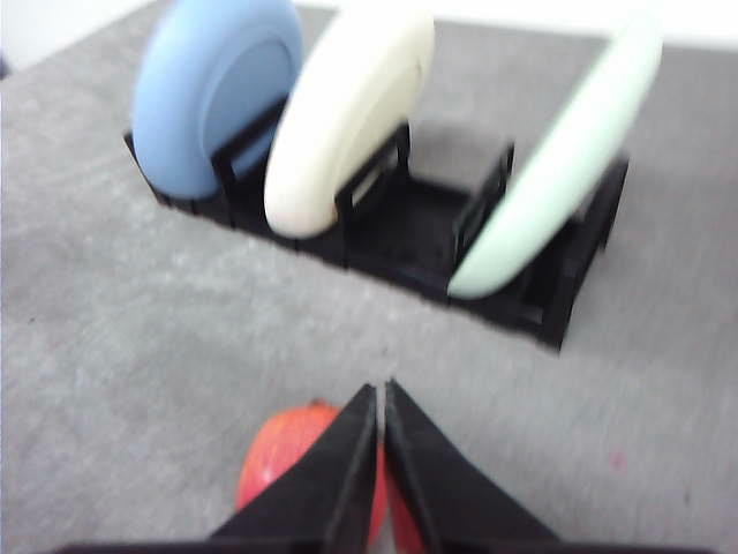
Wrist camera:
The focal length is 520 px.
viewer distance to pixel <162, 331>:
15.9 inches
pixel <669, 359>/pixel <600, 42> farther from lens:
pixel <600, 42>
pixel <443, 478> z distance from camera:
3.2 inches
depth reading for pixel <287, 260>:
17.5 inches
